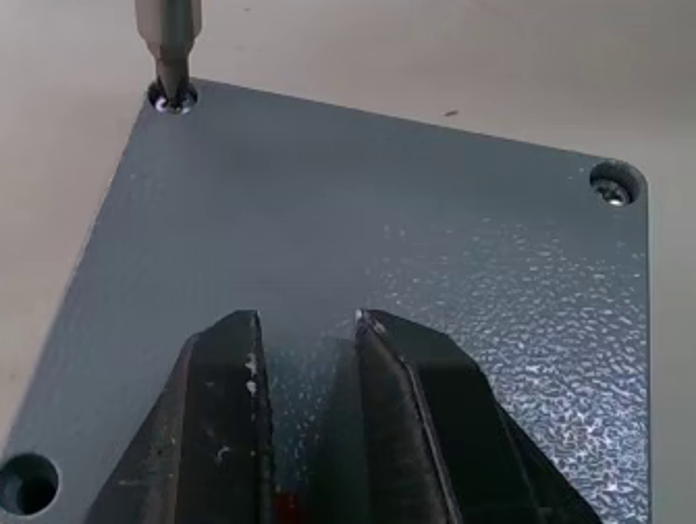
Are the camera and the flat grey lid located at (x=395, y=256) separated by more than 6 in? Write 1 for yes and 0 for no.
0
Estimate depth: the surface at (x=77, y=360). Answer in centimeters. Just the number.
9.6
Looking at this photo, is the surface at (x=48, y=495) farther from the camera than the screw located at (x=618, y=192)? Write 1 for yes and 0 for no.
0
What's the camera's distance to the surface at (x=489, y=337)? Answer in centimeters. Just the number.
10.7
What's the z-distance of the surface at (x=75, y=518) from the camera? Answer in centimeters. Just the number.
8.6
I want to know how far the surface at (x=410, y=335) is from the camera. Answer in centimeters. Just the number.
9.5
